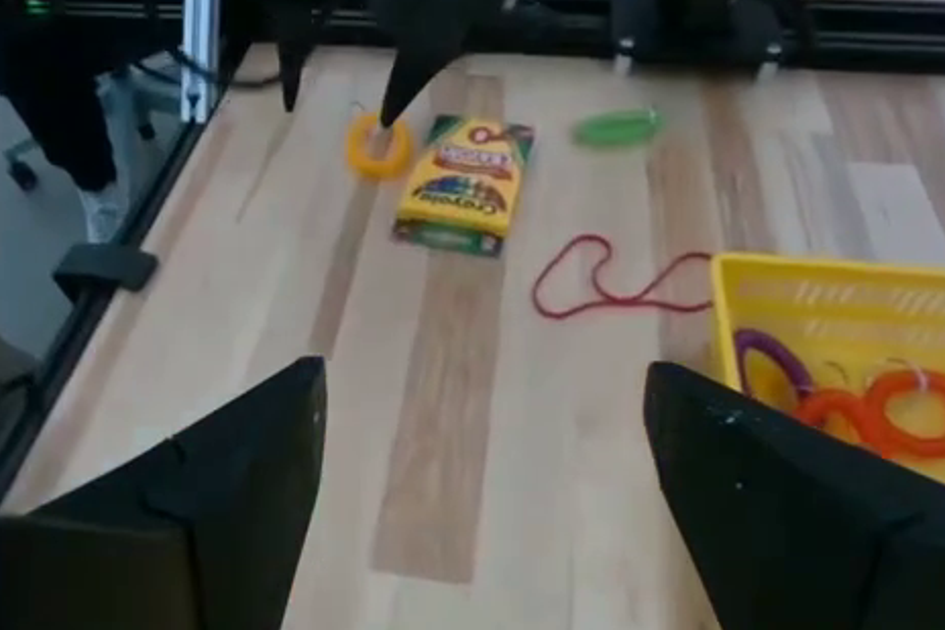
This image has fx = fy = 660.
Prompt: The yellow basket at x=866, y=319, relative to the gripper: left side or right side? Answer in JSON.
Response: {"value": "right"}

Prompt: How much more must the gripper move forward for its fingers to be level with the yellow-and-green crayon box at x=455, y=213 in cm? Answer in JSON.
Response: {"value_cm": 30.4}

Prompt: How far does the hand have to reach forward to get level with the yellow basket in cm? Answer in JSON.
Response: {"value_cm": 20.9}

